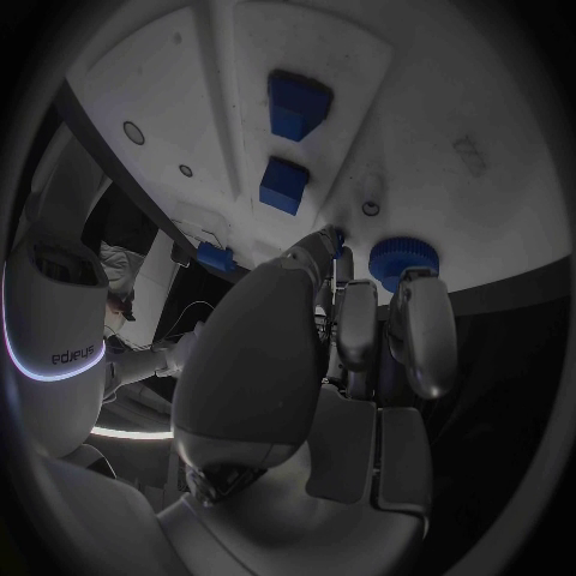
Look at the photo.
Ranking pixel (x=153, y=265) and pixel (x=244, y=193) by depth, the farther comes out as pixel (x=153, y=265).
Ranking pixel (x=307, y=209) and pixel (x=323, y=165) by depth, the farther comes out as pixel (x=307, y=209).
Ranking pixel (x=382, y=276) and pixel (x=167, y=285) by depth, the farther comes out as pixel (x=167, y=285).
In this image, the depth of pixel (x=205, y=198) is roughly 14.6 cm.
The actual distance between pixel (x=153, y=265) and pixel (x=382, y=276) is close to 224.6 cm.
